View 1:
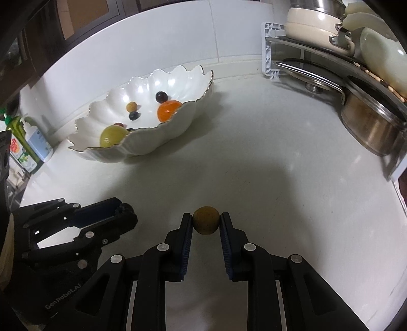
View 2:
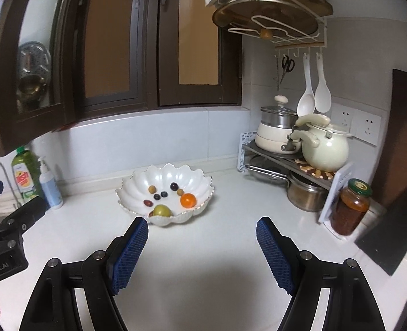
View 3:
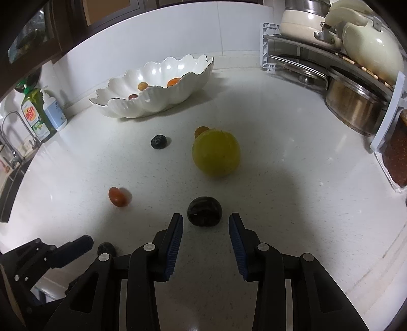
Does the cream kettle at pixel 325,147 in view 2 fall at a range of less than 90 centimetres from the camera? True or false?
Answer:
True
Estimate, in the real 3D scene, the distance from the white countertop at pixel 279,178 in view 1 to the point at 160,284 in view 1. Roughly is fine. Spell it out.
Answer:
Sixteen centimetres
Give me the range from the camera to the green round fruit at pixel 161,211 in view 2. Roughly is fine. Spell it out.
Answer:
Forty centimetres
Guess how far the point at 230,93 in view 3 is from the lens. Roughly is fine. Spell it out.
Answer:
Twenty-nine centimetres
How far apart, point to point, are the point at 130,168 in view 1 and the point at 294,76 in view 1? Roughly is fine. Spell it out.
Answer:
Thirty-seven centimetres
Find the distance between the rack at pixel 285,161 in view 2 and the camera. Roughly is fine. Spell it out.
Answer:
Fifty-one centimetres
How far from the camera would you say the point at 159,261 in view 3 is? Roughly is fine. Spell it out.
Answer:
Seven centimetres
